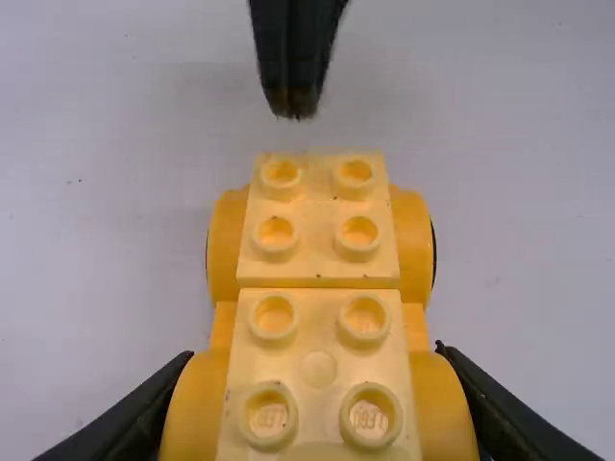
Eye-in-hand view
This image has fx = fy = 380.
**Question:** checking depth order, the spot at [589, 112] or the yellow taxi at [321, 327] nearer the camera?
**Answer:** The yellow taxi at [321, 327].

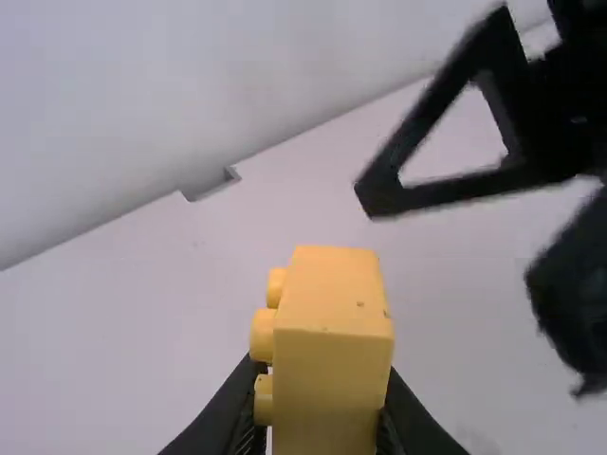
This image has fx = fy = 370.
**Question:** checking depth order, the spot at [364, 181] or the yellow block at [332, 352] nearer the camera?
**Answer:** The yellow block at [332, 352].

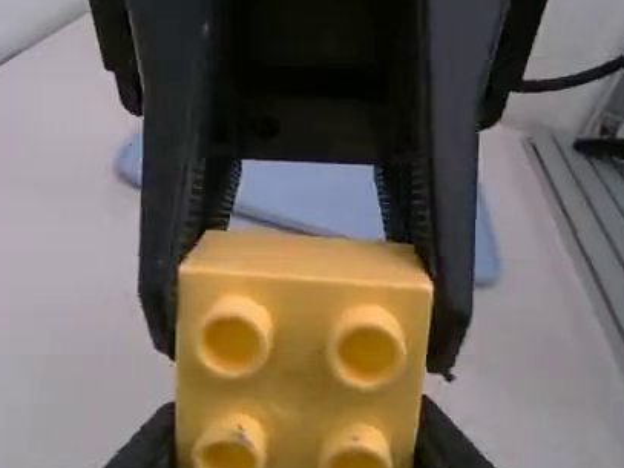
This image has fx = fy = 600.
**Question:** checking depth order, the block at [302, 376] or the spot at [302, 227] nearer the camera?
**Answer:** The block at [302, 376].

